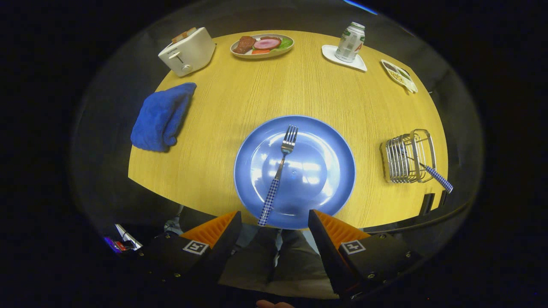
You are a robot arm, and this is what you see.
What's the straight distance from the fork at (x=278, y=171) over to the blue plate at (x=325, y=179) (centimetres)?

About 8.7 centimetres apart.

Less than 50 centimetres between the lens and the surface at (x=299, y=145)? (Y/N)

Y

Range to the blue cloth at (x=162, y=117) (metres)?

About 0.214 metres.

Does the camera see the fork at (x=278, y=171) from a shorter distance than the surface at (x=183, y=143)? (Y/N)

Y

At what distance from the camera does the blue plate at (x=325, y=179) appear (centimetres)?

The camera is 24.1 centimetres from the blue plate at (x=325, y=179).

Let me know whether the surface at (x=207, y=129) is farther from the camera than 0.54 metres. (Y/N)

N

